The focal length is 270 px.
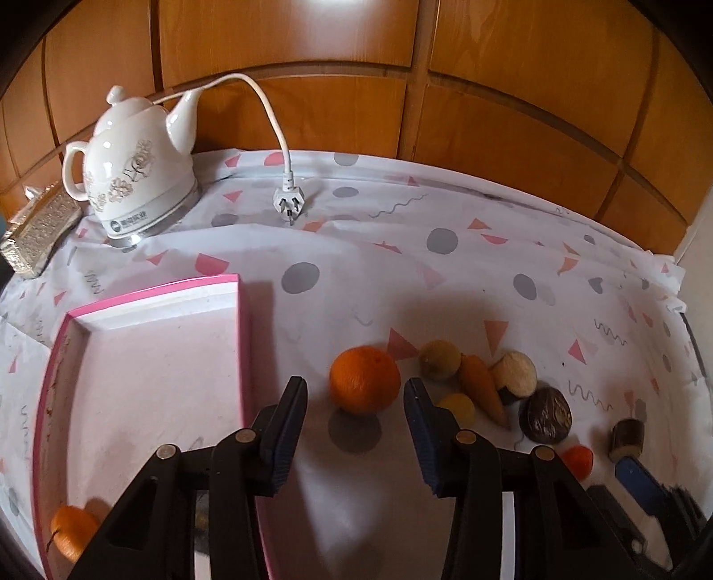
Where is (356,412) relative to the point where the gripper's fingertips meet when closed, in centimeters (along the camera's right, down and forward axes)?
(0.2, 1.8, 0.6)

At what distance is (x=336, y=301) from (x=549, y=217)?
0.361 metres

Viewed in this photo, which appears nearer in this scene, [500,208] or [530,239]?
[530,239]

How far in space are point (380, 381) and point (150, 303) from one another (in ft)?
0.571

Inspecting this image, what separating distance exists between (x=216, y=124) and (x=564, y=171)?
0.527 meters

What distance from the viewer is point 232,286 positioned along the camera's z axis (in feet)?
0.567

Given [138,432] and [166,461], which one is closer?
[166,461]

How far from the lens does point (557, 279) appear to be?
0.806 ft

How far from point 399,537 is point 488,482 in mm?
90

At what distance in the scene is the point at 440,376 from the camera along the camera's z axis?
0.522 feet

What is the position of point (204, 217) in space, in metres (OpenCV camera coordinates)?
(-0.166, -0.103, 0.260)

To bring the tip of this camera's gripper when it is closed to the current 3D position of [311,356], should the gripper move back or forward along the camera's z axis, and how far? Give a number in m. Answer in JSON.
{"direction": "forward", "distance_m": 0.038}

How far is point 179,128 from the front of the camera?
206mm

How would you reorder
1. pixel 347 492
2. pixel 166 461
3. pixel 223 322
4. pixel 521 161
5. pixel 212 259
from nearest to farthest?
pixel 166 461, pixel 347 492, pixel 223 322, pixel 212 259, pixel 521 161

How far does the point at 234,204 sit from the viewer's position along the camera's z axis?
0.907ft

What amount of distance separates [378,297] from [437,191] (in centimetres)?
19.9

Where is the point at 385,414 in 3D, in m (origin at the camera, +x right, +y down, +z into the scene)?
(0.019, 0.060, 0.151)

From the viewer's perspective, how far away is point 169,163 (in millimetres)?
218

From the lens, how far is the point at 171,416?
133 millimetres

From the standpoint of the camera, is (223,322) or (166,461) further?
(223,322)

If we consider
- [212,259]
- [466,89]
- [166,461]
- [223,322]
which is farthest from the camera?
[466,89]

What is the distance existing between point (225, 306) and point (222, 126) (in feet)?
0.979

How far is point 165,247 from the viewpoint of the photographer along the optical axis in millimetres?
220

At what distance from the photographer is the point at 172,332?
0.558 ft

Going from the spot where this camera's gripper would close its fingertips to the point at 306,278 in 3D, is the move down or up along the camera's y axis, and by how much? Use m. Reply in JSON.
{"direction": "up", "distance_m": 0.059}

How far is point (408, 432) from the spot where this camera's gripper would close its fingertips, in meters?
0.050

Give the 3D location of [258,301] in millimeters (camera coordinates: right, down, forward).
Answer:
(-70, -7, 192)
